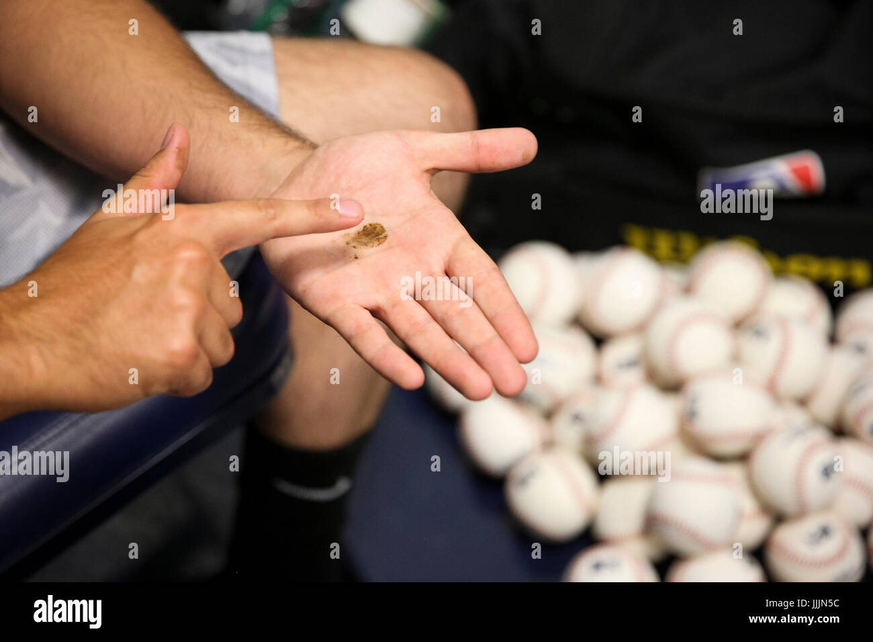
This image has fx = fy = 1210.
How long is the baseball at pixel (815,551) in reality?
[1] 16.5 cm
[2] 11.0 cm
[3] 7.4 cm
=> 3
